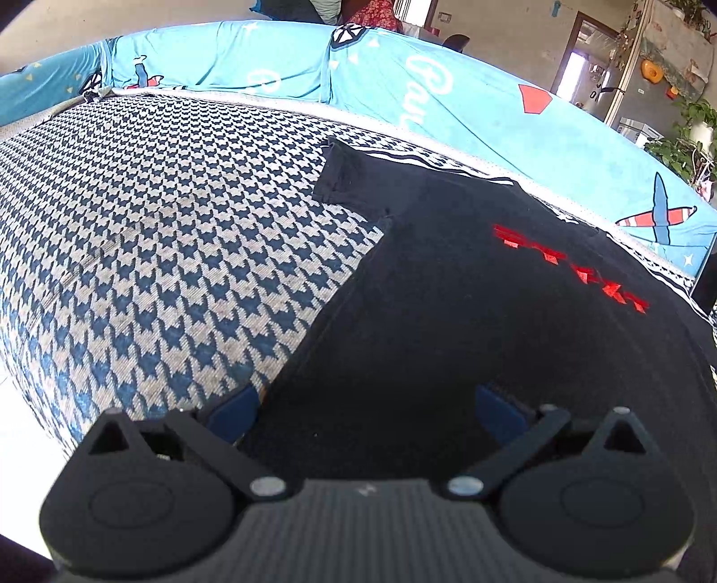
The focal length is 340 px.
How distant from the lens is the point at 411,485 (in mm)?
60

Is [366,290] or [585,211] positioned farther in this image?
[585,211]

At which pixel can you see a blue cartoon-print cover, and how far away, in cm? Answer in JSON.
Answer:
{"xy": [403, 89], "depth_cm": 45.5}

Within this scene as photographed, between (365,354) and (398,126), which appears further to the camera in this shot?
(398,126)

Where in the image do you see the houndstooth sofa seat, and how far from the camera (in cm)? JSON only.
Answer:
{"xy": [157, 247], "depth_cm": 21.5}

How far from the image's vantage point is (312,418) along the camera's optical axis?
0.150 meters

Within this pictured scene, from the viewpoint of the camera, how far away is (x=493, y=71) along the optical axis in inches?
16.26

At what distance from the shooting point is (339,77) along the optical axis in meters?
0.465

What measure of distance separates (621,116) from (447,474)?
2.497 m

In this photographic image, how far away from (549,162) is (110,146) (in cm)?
67.3

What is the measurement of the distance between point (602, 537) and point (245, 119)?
562 millimetres

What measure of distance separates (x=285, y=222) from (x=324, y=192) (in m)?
0.048

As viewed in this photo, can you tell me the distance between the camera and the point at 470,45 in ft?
9.961

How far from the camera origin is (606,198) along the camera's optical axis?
0.437 metres

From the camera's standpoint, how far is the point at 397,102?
46.8cm

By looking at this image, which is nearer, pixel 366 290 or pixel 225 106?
pixel 366 290

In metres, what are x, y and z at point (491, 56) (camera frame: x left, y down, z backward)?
(-1.532, -3.095, -3.007)

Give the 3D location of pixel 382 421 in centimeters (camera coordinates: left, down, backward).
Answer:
(-0.8, 5.5, -15.7)

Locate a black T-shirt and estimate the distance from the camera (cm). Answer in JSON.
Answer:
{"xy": [448, 314], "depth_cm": 21.2}

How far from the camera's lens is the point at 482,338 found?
0.669 ft
